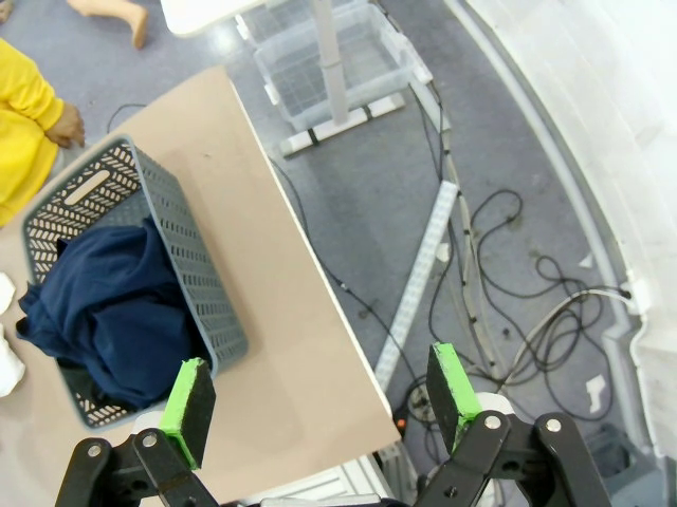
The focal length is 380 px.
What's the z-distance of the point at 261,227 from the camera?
48.7 centimeters.
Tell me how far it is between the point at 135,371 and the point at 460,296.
117.2 centimeters.
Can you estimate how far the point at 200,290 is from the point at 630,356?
158.1 centimeters.
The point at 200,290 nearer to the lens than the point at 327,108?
Yep.
